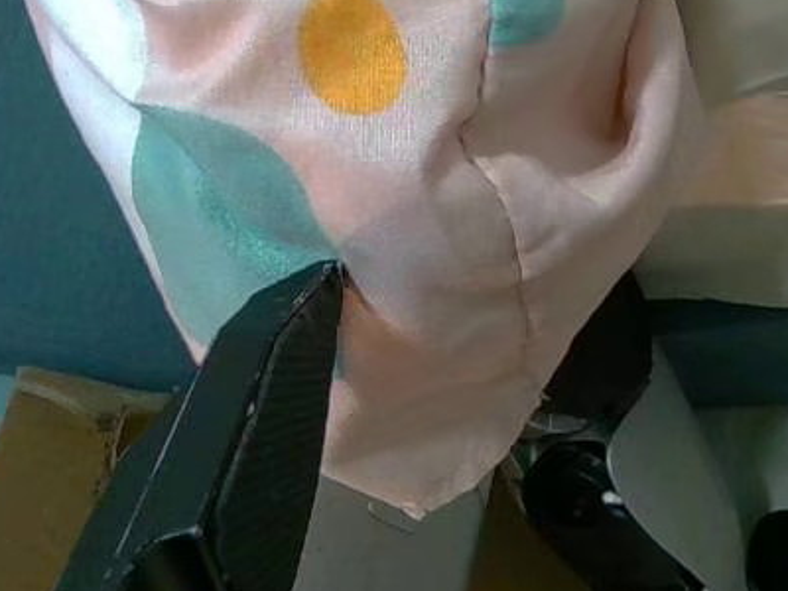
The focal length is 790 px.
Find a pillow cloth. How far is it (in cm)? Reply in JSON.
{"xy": [355, 14], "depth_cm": 10.3}
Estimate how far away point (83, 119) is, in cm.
12.4
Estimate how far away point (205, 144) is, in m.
0.11
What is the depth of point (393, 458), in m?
0.14
